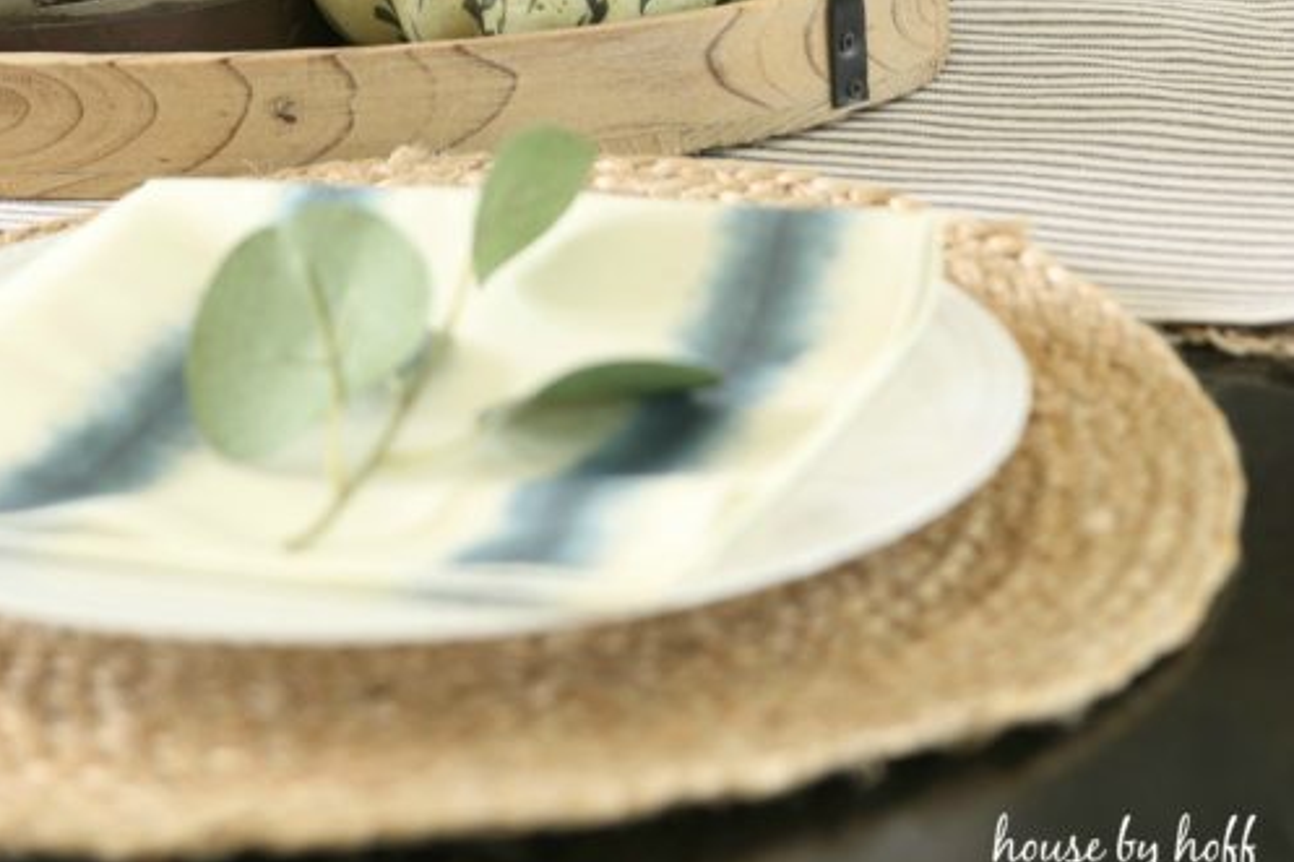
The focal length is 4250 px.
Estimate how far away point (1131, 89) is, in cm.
111.6
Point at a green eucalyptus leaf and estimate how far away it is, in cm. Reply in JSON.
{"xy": [303, 326], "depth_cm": 83.3}
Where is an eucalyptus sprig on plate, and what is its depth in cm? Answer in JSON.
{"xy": [384, 326], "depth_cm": 83.4}
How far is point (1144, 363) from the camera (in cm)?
90.6
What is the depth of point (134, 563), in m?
0.792
